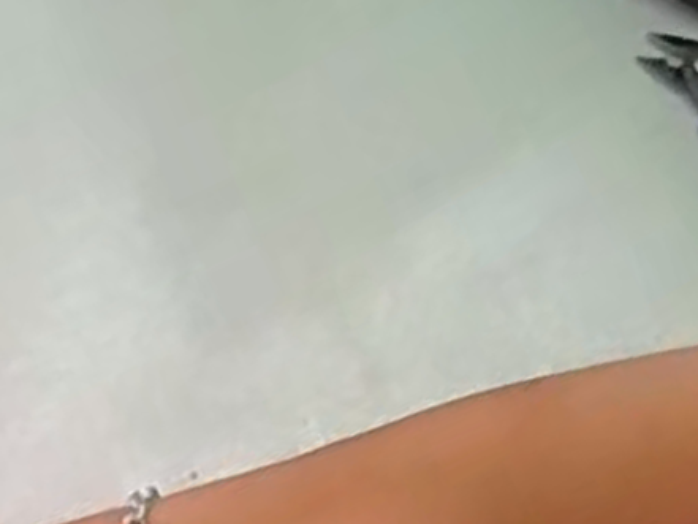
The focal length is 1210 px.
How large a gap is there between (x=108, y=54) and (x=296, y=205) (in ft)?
0.25

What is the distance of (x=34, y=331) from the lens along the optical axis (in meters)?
0.37

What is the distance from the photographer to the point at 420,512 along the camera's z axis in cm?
29.7

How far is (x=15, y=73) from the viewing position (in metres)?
0.39

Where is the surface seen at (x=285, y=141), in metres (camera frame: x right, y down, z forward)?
(-0.019, -0.037, 0.379)

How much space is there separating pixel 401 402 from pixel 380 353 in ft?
0.05

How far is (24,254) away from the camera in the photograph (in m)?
0.38

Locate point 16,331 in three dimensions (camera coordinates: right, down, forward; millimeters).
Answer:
(-98, 21, 369)

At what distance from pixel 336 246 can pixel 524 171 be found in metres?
0.06

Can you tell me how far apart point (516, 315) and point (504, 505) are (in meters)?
0.08

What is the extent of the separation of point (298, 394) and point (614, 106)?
134 millimetres

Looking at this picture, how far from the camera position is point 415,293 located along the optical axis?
1.205 ft

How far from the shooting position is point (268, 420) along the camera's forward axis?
356 millimetres

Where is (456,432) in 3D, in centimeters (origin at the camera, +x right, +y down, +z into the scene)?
(2.7, 4.3, 29.9)

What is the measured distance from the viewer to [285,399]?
35.8cm

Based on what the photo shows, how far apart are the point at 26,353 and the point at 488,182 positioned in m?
0.15

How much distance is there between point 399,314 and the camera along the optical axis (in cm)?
36.5

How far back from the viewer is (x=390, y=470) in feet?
0.98
